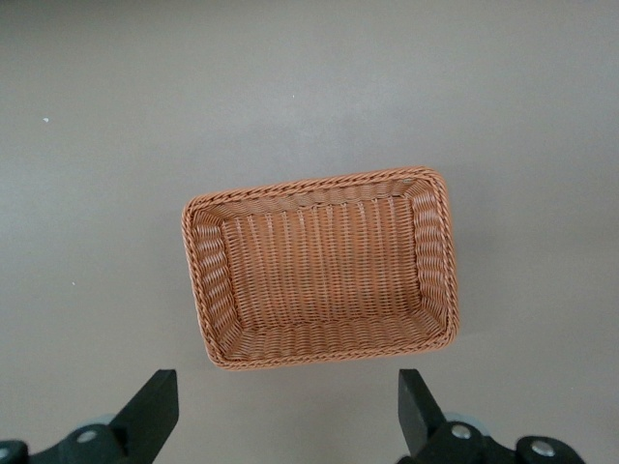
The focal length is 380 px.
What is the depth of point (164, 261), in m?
0.557
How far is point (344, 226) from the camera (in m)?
0.534
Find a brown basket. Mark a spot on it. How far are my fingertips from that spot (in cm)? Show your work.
Where the fingertips would meet: pixel (289, 377), depth ≈ 16.4 cm
Brown basket: pixel (330, 268), depth ≈ 54.4 cm
Forward = object depth - fingertip depth = 54.4 - 16.4 = 38.0 cm
Right of the fingertips ≈ 3.6 cm
Down from the fingertips ≈ -1.6 cm
Straight-line distance = √(forward² + right² + down²) = √(38.0² + 3.6² + (-1.6)²) = 38.2 cm
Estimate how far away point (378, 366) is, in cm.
56.6
